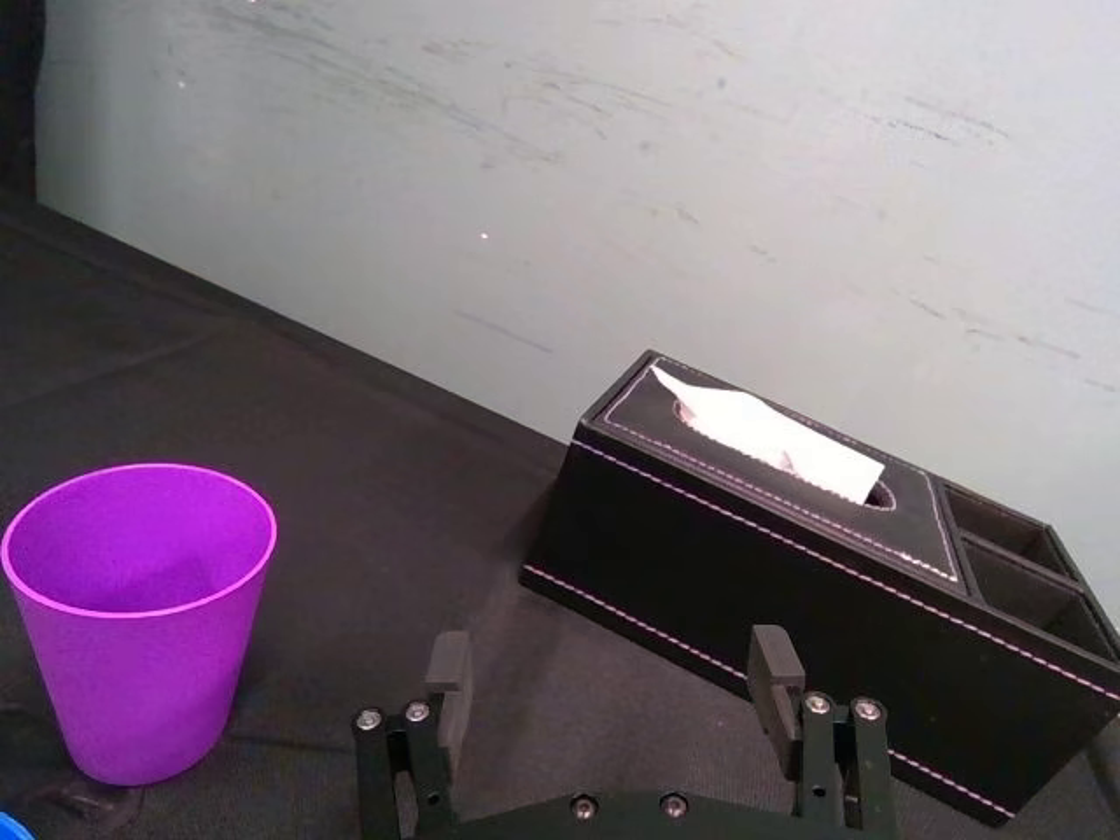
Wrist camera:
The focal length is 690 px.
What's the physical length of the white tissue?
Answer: That's around 4 inches.
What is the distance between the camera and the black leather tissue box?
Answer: Maybe 11 inches.
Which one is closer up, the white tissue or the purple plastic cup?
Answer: Looks like the purple plastic cup.
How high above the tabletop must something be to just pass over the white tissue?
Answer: Its top is 4 inches up.
